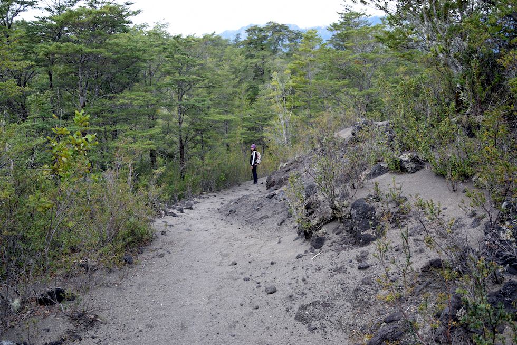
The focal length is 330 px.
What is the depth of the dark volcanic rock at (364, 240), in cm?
445.3
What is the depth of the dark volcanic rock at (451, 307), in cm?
268.2
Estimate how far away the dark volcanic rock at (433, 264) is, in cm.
333.2
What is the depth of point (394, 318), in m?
3.023
